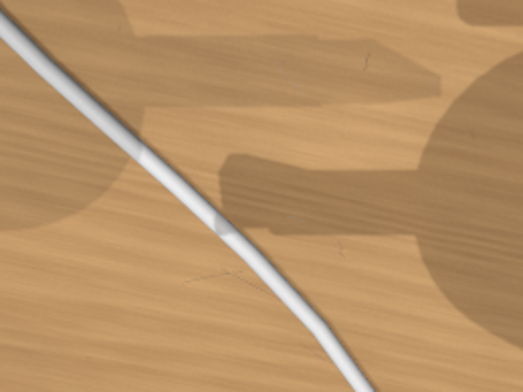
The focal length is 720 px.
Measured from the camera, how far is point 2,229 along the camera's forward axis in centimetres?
18.9

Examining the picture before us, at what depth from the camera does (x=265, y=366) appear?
0.192 m

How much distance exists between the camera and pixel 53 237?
187 millimetres

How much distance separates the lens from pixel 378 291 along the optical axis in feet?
0.578

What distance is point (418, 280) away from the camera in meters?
0.173

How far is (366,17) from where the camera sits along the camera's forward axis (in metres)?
0.148

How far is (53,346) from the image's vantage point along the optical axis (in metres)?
0.202

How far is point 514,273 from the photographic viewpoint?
0.547 feet

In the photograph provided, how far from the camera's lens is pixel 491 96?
150 mm
